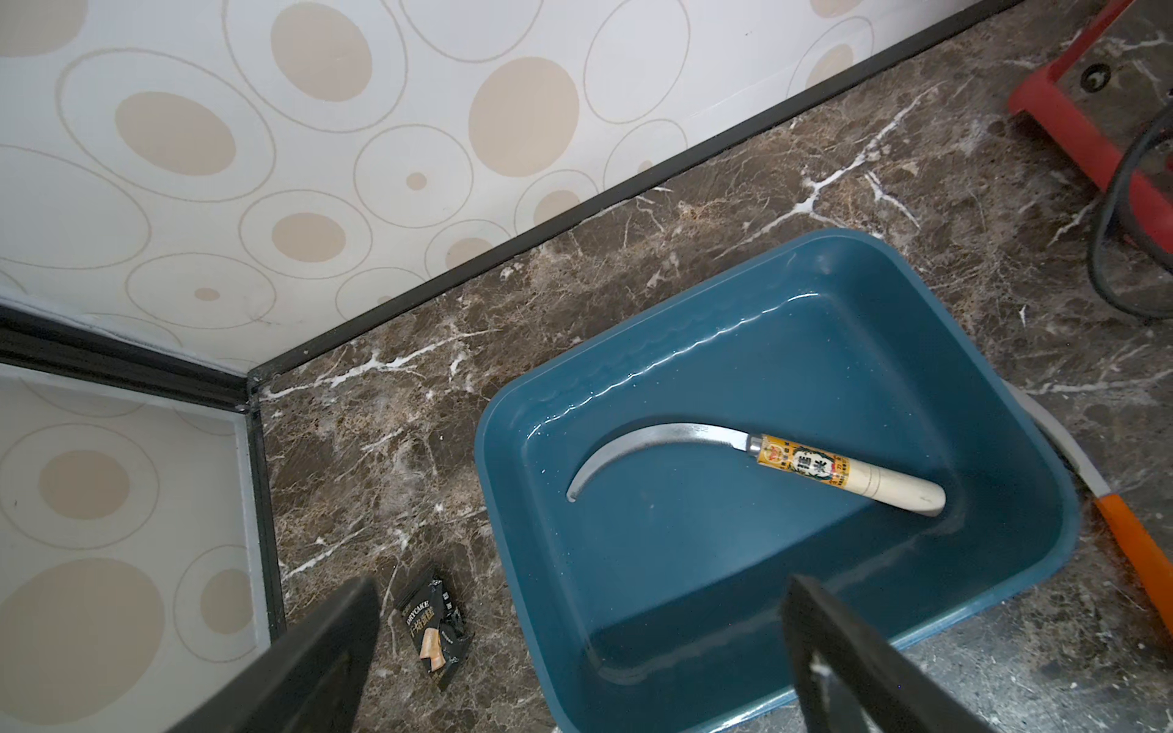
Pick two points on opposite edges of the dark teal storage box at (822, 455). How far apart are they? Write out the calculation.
True size ≈ 35.1 cm
Edges: (513, 600), (997, 375)
Size in pixels = √((997 - 513)² + (600 - 375)²) = 534 px
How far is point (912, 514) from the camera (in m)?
0.309
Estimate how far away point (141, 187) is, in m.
0.294
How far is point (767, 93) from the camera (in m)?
0.450
